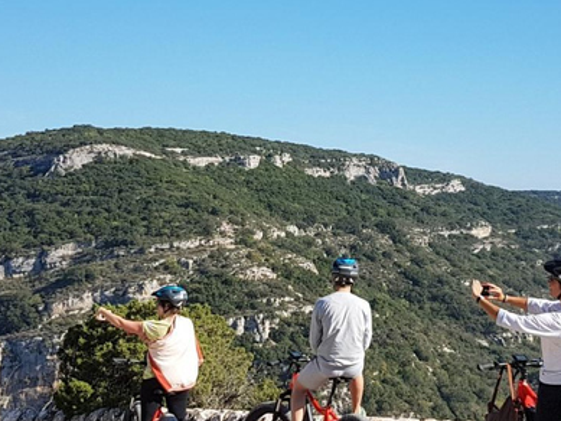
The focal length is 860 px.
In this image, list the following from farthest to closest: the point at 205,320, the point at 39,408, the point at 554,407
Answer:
the point at 205,320 → the point at 39,408 → the point at 554,407

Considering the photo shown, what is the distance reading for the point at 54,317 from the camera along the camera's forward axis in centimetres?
7249

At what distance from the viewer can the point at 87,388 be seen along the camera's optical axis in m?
8.66

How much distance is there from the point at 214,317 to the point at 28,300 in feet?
211

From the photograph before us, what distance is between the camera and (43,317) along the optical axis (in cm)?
7210

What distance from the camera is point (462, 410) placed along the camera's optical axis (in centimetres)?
5322

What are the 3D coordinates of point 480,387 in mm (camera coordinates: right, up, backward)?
(13292, -11846, -58894)

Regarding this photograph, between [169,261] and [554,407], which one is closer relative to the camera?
[554,407]

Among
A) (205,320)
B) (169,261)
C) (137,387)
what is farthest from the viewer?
(169,261)

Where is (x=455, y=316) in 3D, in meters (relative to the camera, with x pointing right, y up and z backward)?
(15.80, -9.74, -80.46)

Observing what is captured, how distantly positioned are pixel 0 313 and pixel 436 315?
128ft

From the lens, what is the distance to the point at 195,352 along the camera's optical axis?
6543 millimetres

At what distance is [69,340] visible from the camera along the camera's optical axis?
12.4 meters

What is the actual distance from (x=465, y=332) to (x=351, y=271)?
2877 inches

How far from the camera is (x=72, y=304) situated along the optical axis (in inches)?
2949

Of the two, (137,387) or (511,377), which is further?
(137,387)

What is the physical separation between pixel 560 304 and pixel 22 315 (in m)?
71.7

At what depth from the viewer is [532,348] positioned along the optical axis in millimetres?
67963

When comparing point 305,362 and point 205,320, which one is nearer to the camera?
point 305,362

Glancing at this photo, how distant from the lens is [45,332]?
66.9 metres

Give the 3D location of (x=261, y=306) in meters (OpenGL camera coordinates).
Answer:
(-1.49, -7.54, -67.50)

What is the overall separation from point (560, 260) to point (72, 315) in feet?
235

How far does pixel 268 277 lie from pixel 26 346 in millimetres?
21287
